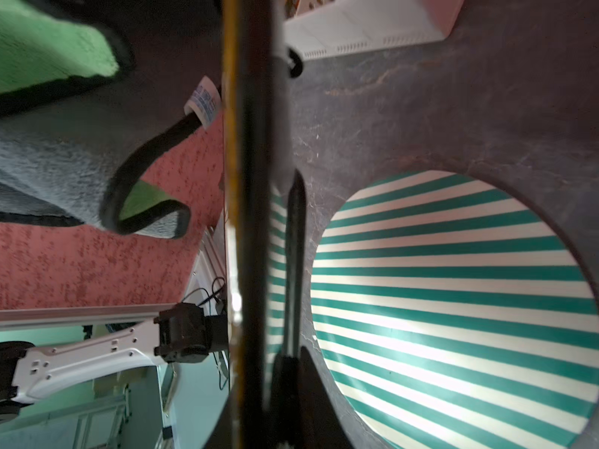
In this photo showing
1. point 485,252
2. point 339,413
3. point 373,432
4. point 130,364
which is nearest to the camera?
point 485,252

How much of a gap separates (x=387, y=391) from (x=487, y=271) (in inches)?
5.84

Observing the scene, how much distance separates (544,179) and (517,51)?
108 mm

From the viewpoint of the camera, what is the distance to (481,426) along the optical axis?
219 millimetres

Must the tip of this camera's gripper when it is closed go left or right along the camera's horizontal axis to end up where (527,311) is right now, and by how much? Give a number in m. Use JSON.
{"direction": "right", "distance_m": 0.179}

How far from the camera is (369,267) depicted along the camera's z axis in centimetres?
30.8

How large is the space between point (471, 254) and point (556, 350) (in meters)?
0.08

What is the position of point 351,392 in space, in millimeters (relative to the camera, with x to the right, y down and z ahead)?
(58, 182, 303)

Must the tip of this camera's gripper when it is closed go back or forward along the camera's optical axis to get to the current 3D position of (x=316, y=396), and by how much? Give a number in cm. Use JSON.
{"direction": "back", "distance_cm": 2.6}

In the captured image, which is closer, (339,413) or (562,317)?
(562,317)

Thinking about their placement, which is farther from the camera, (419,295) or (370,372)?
(370,372)

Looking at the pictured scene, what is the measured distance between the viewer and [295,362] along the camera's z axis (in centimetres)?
7.6

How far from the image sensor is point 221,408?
0.53 meters

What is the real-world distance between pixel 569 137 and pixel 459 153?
0.225ft

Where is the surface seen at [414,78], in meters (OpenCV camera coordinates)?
(0.129, -0.156, 0.299)

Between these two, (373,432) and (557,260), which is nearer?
(557,260)

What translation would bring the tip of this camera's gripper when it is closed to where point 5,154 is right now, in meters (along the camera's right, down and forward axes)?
(-0.139, -0.082, 0.016)

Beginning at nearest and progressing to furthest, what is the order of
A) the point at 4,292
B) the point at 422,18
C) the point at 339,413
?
the point at 422,18, the point at 339,413, the point at 4,292

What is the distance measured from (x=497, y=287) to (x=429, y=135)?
148mm

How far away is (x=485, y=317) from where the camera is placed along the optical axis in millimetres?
227

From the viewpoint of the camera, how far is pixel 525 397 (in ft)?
0.67

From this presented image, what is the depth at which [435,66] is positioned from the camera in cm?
28.3

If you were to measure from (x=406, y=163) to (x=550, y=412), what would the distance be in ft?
0.71

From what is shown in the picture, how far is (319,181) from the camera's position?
0.39m

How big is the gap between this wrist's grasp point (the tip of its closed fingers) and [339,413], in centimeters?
28.2

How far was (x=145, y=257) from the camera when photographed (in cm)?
66.9

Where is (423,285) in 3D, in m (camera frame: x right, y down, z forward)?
(0.120, 0.055, 0.263)
